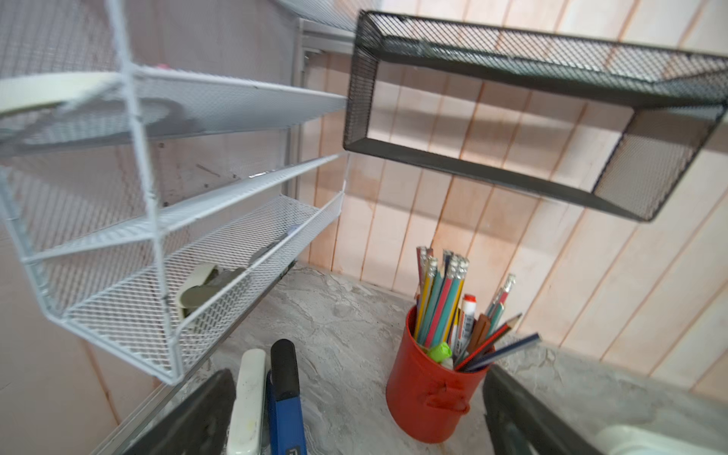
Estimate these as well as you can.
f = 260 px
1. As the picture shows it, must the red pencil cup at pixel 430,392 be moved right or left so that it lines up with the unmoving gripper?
left
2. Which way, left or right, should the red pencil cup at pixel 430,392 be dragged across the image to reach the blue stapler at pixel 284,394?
left
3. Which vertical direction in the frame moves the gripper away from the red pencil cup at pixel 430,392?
up
